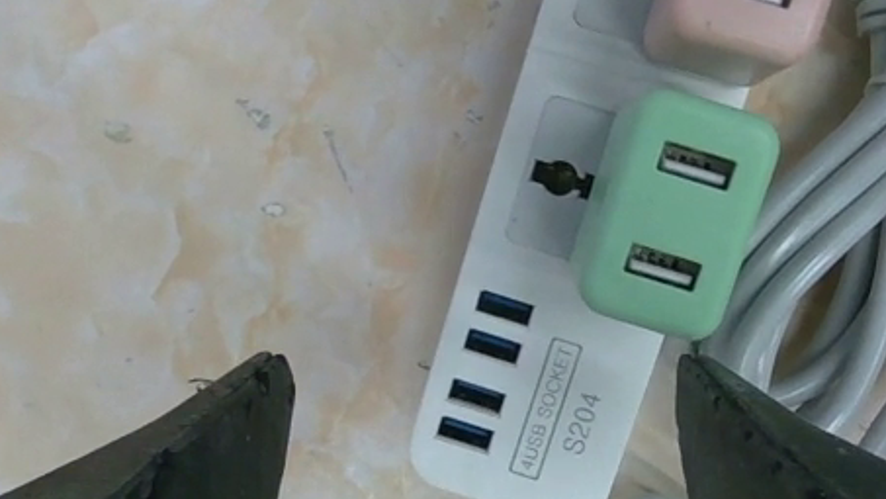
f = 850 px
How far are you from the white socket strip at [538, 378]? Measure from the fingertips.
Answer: 4.6 centimeters
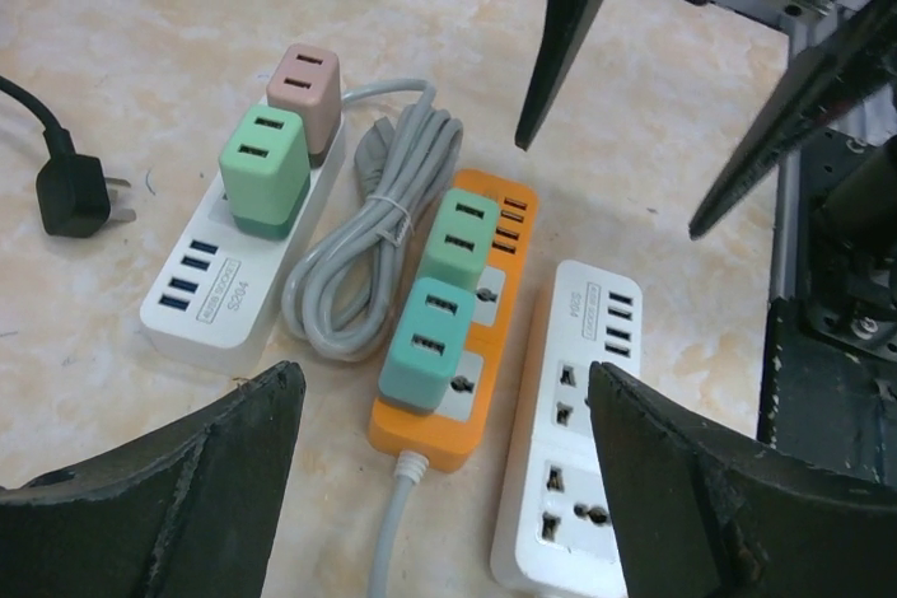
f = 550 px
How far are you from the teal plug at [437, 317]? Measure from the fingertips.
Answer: 5.9 centimeters
